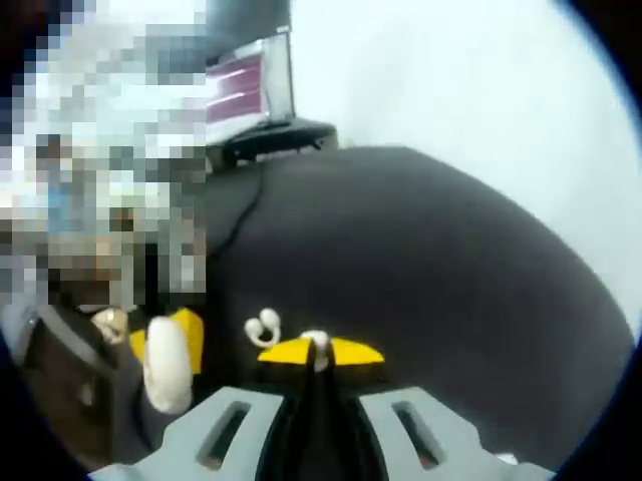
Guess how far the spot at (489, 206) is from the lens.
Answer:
29cm.
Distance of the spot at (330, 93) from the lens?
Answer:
107cm.
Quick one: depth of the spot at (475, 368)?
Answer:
11cm.
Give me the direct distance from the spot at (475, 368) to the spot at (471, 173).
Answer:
50cm.
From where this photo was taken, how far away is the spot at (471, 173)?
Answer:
43cm.
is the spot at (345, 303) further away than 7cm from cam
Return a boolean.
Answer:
True
